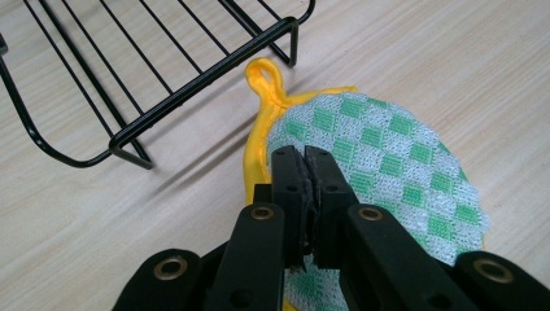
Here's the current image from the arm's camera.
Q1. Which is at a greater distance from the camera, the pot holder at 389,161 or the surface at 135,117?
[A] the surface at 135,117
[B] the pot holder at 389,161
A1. A

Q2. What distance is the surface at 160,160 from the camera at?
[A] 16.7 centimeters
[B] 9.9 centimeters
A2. A

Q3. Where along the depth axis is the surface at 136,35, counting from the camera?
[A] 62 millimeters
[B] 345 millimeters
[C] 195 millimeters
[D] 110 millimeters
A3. C

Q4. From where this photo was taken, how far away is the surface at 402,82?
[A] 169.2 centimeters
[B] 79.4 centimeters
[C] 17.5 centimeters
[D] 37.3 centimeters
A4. C

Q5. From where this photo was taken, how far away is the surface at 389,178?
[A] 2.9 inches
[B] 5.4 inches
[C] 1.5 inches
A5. B

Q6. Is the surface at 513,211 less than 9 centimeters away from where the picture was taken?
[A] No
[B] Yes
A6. A

